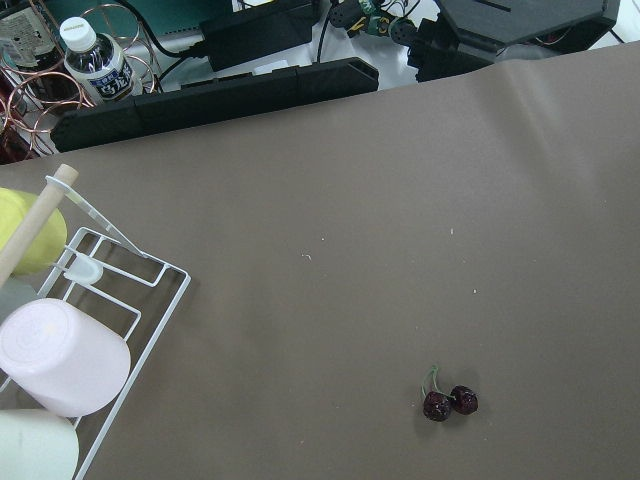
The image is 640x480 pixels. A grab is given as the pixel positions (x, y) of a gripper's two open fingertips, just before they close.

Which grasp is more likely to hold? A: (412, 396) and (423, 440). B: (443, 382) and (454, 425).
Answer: B

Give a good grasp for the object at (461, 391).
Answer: [[441, 378], [453, 429]]

